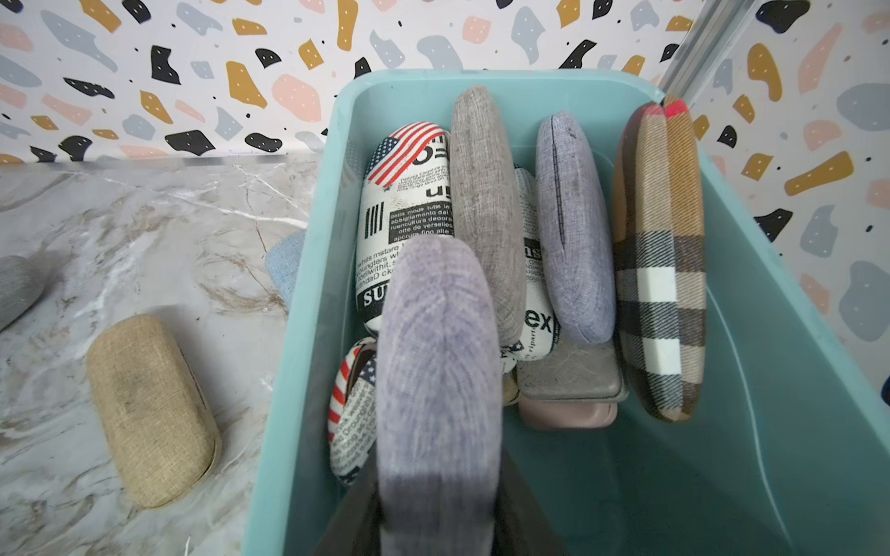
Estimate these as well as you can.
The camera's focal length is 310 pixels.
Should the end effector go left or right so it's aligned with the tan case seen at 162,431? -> left
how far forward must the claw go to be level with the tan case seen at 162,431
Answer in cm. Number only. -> 9.6
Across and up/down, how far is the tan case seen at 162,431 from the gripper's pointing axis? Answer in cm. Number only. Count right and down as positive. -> -20.8, 11.2
